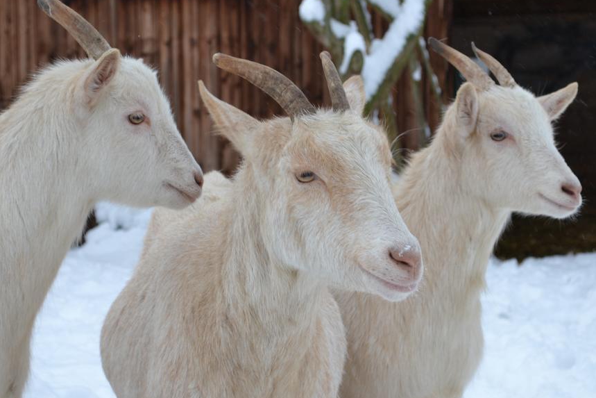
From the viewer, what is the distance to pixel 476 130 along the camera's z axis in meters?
3.92

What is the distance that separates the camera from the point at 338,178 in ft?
8.99

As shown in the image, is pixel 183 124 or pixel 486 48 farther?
pixel 486 48

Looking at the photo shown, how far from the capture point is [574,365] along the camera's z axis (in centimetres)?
567

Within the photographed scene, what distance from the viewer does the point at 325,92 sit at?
8.79 m

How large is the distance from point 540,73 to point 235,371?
10.6 meters

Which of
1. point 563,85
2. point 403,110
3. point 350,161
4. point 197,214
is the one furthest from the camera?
point 563,85

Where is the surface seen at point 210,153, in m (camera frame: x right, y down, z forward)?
(-0.92, -0.48, 9.04)

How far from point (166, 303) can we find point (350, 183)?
92cm

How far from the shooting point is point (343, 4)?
7339 mm

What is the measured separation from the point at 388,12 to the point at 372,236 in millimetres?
5372

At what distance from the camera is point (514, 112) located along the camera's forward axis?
3.89 metres

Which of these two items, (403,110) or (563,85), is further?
(563,85)

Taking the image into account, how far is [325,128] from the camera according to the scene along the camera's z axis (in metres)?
2.84

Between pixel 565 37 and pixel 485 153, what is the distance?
9256mm

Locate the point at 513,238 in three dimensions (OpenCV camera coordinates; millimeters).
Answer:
(2336, 427, 9347)

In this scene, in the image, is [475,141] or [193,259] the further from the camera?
[475,141]

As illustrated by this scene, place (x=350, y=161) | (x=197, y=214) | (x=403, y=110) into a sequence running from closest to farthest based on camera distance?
(x=350, y=161) → (x=197, y=214) → (x=403, y=110)

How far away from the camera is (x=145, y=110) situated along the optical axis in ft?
11.0

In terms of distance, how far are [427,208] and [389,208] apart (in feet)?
4.13

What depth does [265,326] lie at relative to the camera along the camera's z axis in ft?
9.38

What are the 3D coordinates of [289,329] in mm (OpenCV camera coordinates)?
(-28, 432, 2860)

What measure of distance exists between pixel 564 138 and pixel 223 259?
10.2m
